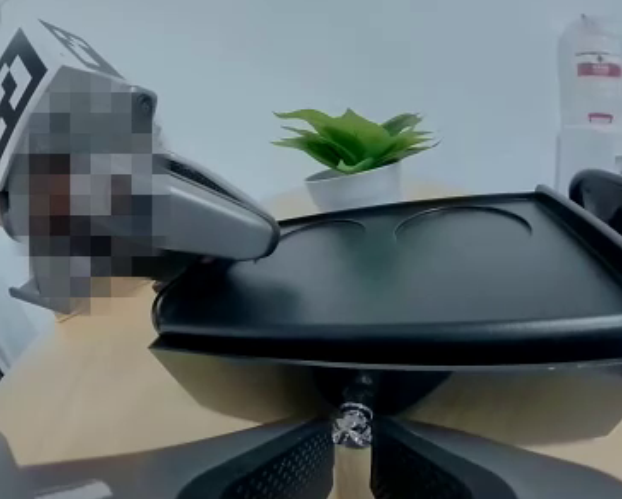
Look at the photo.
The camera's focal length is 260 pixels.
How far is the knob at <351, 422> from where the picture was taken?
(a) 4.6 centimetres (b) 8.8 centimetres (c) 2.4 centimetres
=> (b) 8.8 centimetres
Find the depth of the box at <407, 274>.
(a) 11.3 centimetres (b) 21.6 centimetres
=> (a) 11.3 centimetres
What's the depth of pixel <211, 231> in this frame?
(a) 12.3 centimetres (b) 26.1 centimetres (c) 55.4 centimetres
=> (a) 12.3 centimetres
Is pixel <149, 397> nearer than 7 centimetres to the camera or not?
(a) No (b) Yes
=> (a) No
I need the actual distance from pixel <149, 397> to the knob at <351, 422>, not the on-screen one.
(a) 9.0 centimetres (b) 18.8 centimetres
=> (b) 18.8 centimetres
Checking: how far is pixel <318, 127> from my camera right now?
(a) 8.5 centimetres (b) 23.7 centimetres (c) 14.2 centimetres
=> (b) 23.7 centimetres
